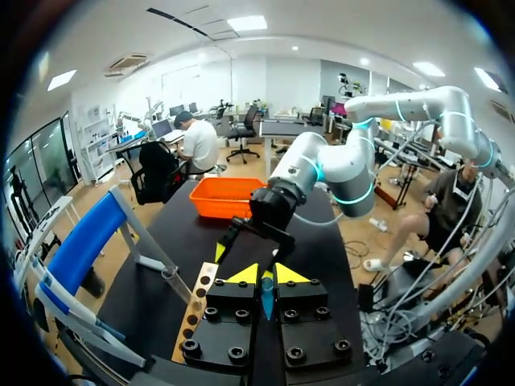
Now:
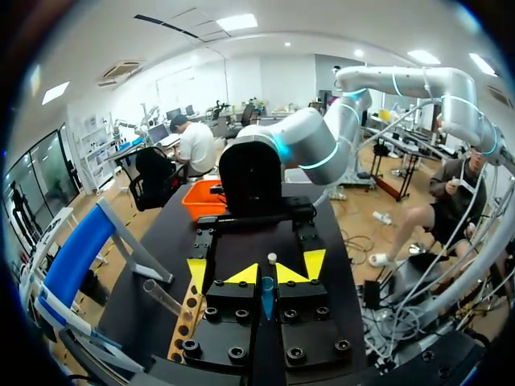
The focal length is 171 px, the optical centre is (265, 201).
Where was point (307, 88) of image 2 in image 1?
[311, 92]
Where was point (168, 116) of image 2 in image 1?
[171, 112]
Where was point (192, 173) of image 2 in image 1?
[194, 170]
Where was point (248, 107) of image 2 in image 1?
[251, 108]
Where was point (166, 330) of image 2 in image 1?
[170, 321]
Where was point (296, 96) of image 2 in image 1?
[299, 99]
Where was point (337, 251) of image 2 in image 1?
[337, 253]
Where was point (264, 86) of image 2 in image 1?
[269, 88]
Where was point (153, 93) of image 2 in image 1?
[157, 88]
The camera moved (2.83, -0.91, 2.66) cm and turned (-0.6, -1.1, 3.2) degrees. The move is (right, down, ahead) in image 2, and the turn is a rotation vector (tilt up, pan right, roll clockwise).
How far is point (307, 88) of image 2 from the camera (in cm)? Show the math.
Same point in image 1: (311, 92)
Lens distortion: too large to triangulate
Depth by eye ~ 408.3 cm
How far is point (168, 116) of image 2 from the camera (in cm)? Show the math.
Same point in image 1: (171, 112)
Lens distortion: too large to triangulate
Depth by eye ~ 456.6 cm
